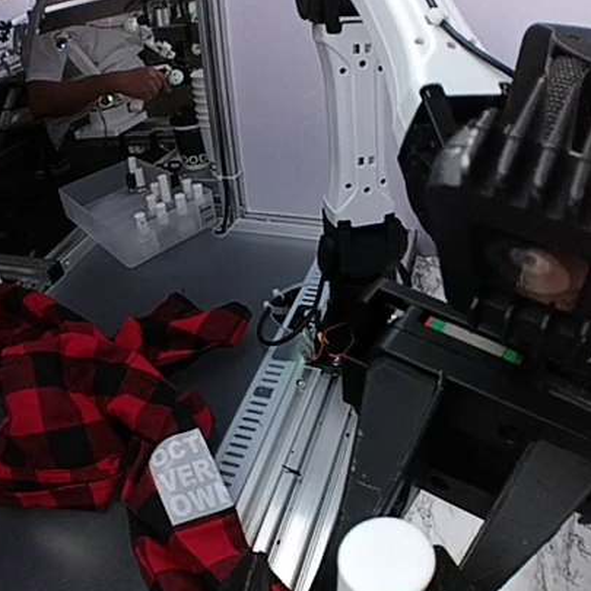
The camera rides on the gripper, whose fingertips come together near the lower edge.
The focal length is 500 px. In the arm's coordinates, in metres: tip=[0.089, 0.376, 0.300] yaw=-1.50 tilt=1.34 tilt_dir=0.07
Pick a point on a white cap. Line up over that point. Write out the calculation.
White cap: pixel (384, 555)
Where the gripper would land: (343, 573)
Gap right in the image ≈ 0.006 m
Gap up in the image ≈ -0.006 m (measured parallel to the ground, though from here the point appears above the landing spot)
Image right, in the arm's axes = (cos(yaw), sin(yaw)) = (cos(-1.50), sin(-1.50)) = (0.071, -0.997)
Image up, in the arm's axes = (-sin(yaw), cos(yaw)) = (0.997, 0.071)
Move = gap right · image right + gap up · image up = 0.006 · (0.071, -0.997) + (-0.006) · (0.997, 0.071) = (-0.006, -0.006) m
New position = tip + move = (0.089, 0.376) + (-0.006, -0.006) = (0.083, 0.370) m
Distance to move = √((-0.006)² + (-0.006)²) = 0.008 m
Lined up already (within 0.02 m)? 0.008 < 0.02, so yes
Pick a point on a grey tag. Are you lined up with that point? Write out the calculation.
Grey tag: pixel (193, 491)
Where the gripper would land: (343, 573)
Gap right in the image ≈ -0.110 m
Gap up in the image ≈ 0.155 m
Image right, in the arm's axes = (cos(yaw), sin(yaw)) = (cos(-1.50), sin(-1.50)) = (0.071, -0.997)
Image up, in the arm's axes = (-sin(yaw), cos(yaw)) = (0.997, 0.071)
Move = gap right · image right + gap up · image up = -0.110 · (0.071, -0.997) + 0.155 · (0.997, 0.071) = (0.147, 0.121) m
New position = tip + move = (0.089, 0.376) + (0.147, 0.121) = (0.236, 0.497) m
Distance to move = √(0.147² + 0.121²) = 0.190 m
Lined up (within 0.02 m)? 0.190 ≥ 0.02, so no
